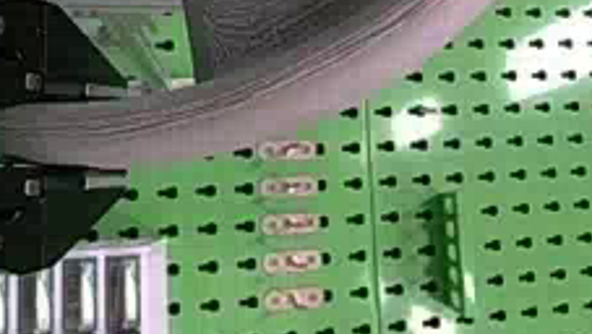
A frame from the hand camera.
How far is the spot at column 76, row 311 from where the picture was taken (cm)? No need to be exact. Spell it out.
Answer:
Sixty centimetres
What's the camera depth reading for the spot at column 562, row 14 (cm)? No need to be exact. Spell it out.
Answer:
Eighty-four centimetres
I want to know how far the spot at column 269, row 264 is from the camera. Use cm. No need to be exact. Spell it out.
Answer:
Seventy-seven centimetres
